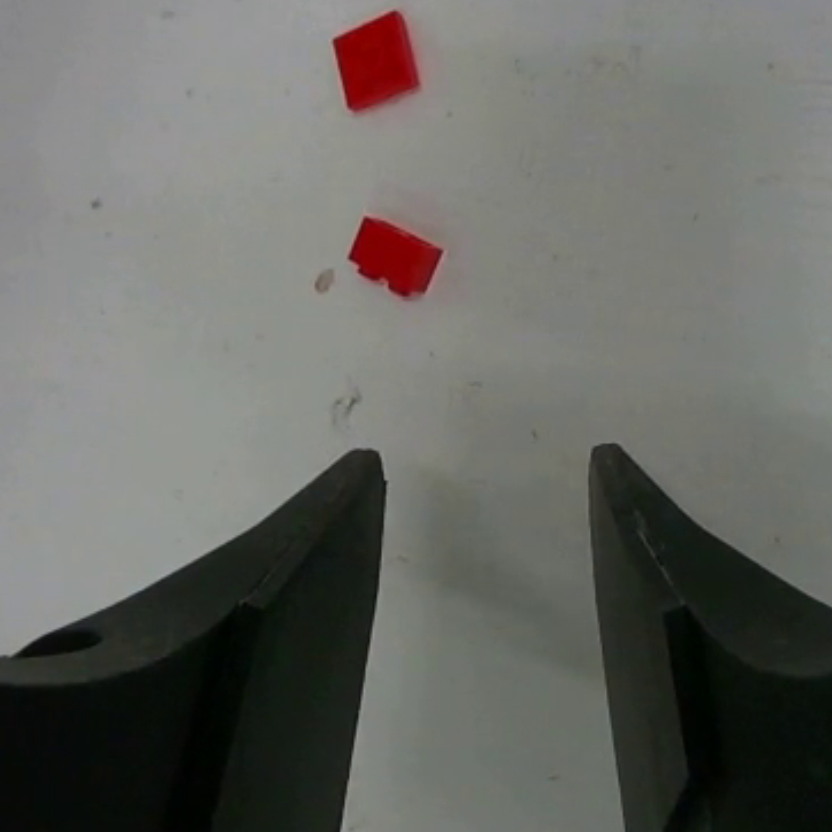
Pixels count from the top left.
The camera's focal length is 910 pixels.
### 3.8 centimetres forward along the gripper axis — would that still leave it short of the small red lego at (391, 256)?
yep

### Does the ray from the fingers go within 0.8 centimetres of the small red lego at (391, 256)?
nope

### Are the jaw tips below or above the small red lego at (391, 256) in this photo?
below

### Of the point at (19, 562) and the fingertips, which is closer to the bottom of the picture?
the point at (19, 562)

